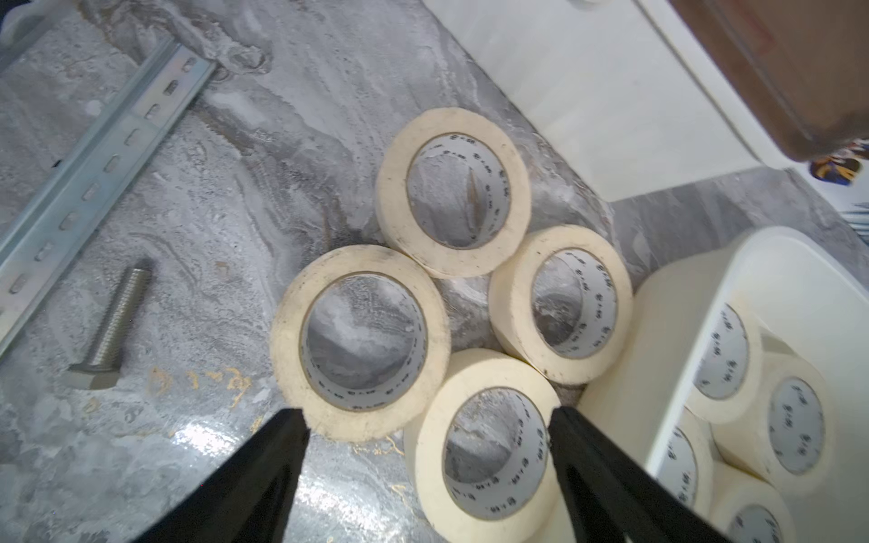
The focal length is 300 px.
The shallow off-white plastic storage box at (604, 70): how do the jaws need to move on all three axes to get there in inches? Reply in plain English.
4.5 in to the right, 3.9 in up and 6.3 in forward to reach the shallow off-white plastic storage box at (604, 70).
fingertips to the tape roll at (451, 130), forward component along the tool axis only in inches? Reply in plain English.
6.8 in or so.
Side offset from my fingertips to the tape roll at (451, 130) in inches? Reply in plain English.
That's 0.7 in to the right.
